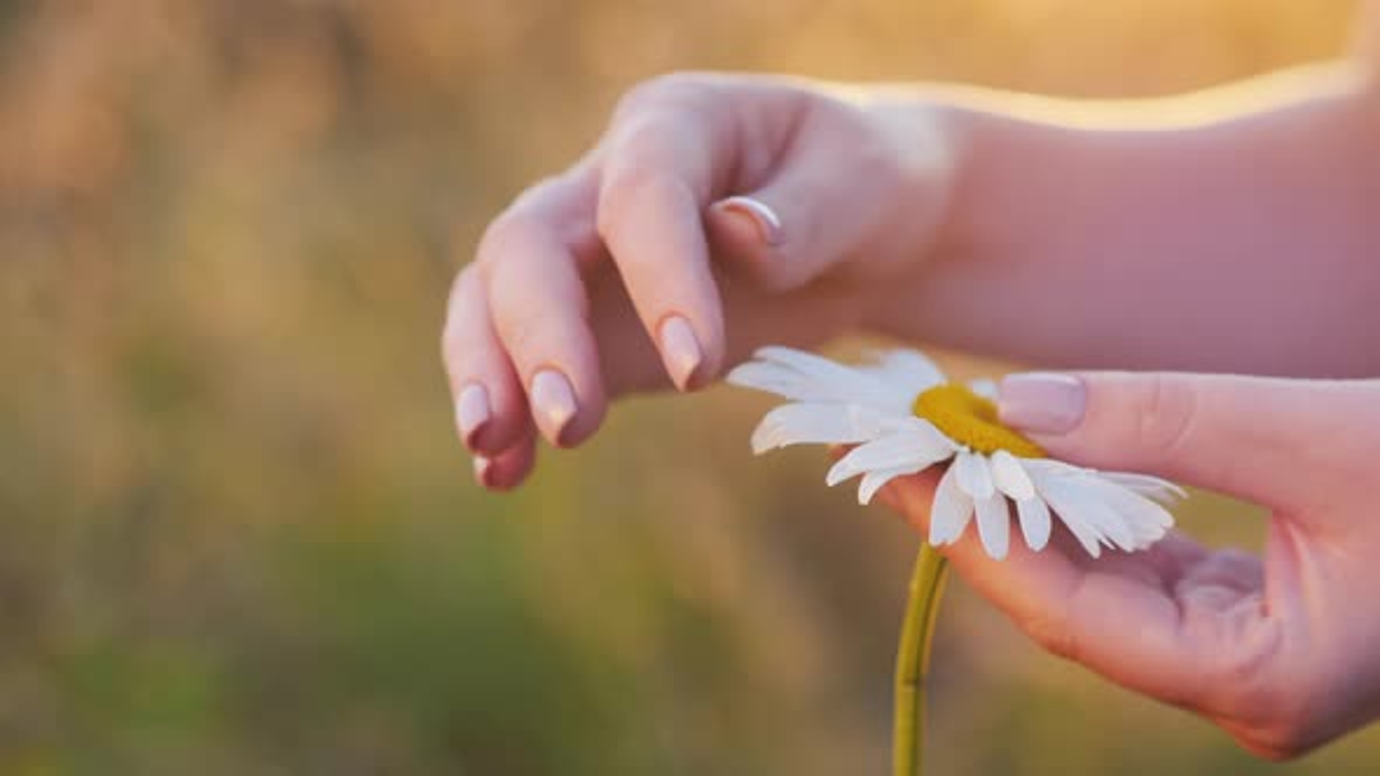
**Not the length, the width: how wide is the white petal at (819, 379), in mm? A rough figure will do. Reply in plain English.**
That'd be about 8 mm.

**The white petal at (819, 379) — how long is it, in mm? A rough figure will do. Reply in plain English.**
Approximately 31 mm.

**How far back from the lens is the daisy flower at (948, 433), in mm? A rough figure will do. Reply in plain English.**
About 378 mm.

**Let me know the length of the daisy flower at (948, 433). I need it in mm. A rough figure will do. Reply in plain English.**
Approximately 73 mm.

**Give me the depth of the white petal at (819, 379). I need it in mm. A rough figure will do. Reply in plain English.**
393 mm.

